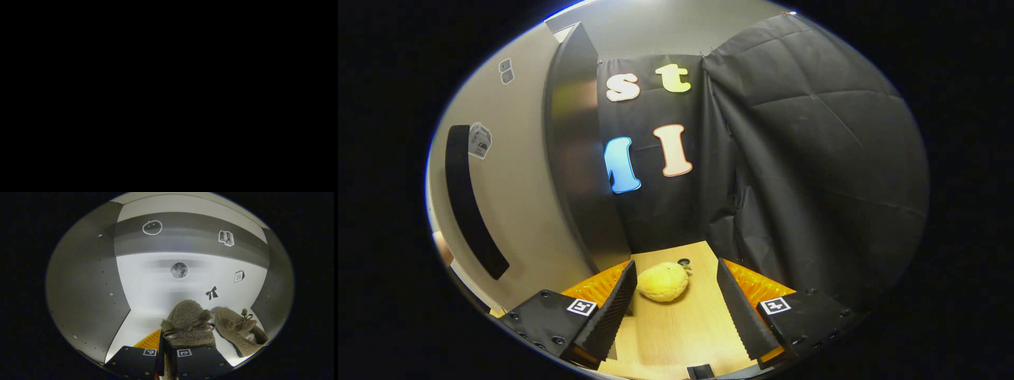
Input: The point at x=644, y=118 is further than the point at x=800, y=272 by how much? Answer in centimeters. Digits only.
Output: 35
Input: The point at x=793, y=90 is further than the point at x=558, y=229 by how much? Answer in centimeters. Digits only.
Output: 11
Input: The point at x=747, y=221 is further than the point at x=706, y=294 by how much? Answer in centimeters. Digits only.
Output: 33
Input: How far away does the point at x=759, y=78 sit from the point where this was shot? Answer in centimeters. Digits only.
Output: 46
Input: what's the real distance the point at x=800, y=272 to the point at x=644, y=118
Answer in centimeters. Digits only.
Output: 109
